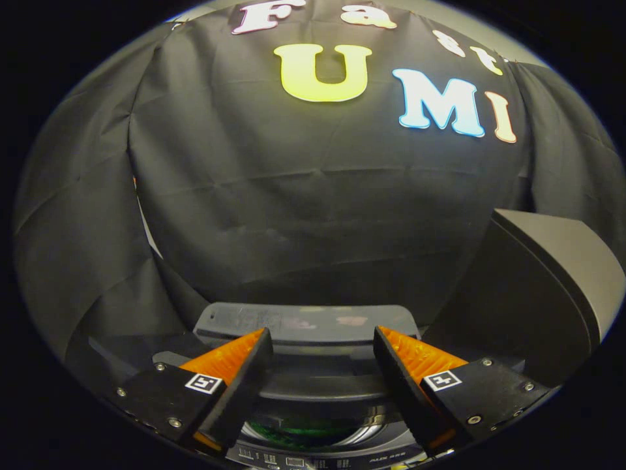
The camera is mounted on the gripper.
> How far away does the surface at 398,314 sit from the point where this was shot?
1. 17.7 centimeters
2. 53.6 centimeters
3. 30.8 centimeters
3
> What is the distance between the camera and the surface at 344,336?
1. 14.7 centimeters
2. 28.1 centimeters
2
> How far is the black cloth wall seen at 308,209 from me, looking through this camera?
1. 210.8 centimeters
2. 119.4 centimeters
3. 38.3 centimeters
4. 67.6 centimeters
4
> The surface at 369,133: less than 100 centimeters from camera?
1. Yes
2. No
1
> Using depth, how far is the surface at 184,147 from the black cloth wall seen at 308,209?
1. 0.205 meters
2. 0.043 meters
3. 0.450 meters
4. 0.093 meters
3
